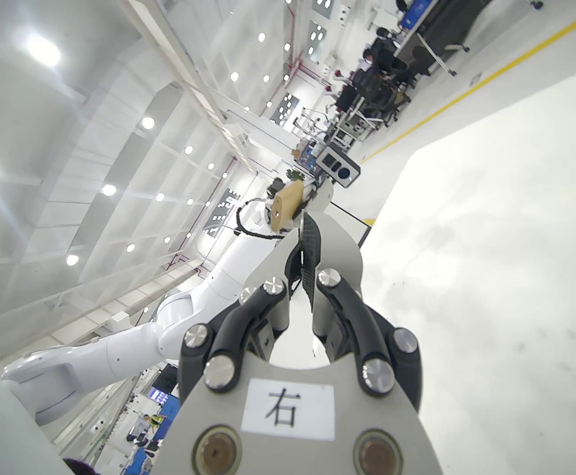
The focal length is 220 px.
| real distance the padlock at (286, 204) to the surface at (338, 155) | 16 cm. |
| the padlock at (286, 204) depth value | 19 cm. |
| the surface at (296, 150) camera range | 498 cm. |
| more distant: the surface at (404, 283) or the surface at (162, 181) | The surface at (162, 181). |
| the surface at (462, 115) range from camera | 171 cm. |
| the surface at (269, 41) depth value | 500 cm. |
